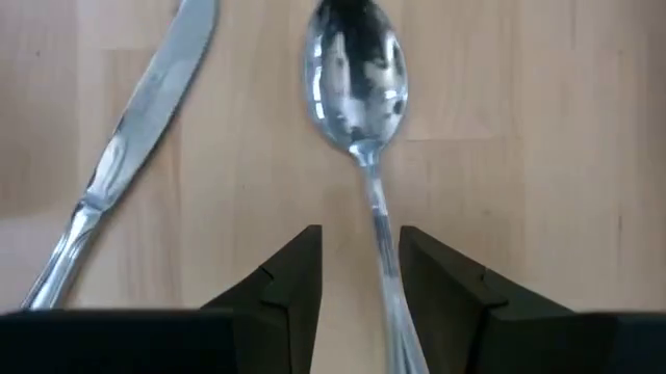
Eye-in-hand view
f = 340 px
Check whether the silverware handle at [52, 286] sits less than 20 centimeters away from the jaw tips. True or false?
True
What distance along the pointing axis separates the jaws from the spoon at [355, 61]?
Projected onto the approach axis, the distance from the fingertips to the spoon at [355, 61] comes to 4.5 centimeters.
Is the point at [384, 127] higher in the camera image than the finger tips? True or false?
True.
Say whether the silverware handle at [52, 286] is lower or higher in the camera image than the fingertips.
In the camera image, the silverware handle at [52, 286] appears lower than the fingertips.
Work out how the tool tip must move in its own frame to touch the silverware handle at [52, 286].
The TCP reaches the silverware handle at [52, 286] after a tool-frame translation of 13.3 centimeters left, 3.7 centimeters down and 2.7 centimeters forward.
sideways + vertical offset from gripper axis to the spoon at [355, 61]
To line the gripper up with the spoon at [355, 61] in its own frame, it should move 0.1 centimeters left and 5.5 centimeters up.
